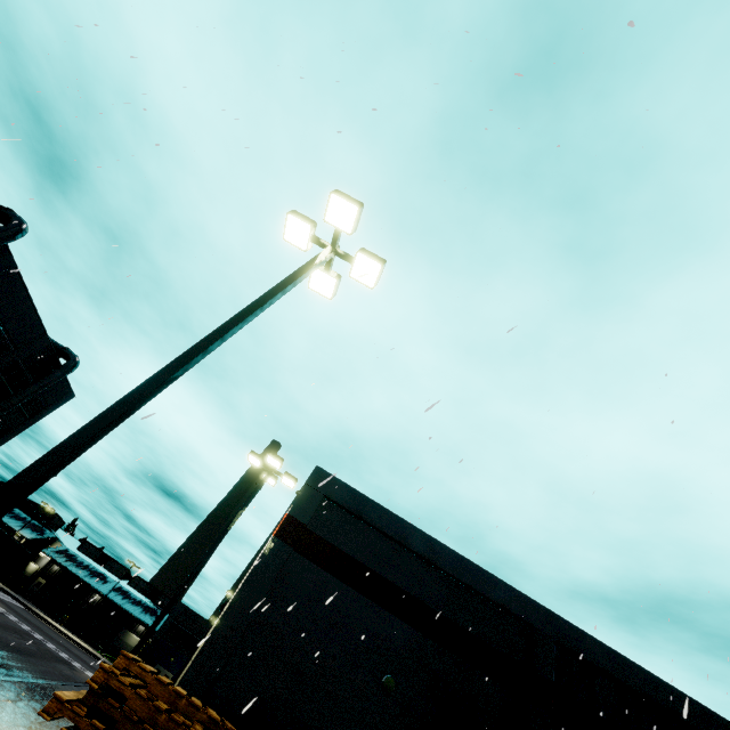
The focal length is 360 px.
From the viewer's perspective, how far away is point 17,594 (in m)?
54.2

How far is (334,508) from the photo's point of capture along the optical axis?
51.8ft

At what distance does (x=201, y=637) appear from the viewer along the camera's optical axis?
58812 mm

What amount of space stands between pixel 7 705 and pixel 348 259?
1759 cm

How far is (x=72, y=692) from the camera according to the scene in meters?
5.18

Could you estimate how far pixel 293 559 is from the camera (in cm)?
1402

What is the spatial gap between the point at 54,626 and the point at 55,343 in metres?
38.2

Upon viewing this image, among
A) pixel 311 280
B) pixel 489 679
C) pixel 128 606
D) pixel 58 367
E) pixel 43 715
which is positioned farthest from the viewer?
pixel 128 606

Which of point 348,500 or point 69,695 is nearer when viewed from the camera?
point 69,695

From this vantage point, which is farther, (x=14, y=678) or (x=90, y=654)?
(x=90, y=654)

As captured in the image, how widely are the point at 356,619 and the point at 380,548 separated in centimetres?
272

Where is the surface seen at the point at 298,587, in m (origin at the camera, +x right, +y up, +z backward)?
(-2.46, -8.22, -13.46)

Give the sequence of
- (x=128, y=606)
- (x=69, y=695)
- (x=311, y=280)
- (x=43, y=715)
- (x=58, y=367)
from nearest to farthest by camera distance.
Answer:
(x=43, y=715)
(x=69, y=695)
(x=311, y=280)
(x=58, y=367)
(x=128, y=606)

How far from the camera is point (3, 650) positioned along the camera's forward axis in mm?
19422

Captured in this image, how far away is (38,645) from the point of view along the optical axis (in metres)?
27.7

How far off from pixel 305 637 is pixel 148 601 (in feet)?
241

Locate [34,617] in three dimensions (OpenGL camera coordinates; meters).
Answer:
(-38.99, -29.83, -43.09)

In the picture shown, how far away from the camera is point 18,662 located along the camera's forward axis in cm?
1925

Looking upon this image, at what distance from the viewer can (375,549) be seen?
15.2 metres

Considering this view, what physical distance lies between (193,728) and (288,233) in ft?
28.2

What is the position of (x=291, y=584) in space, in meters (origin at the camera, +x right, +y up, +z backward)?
(-2.71, -8.10, -13.46)

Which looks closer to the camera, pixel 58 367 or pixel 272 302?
pixel 272 302

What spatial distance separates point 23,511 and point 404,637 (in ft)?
263
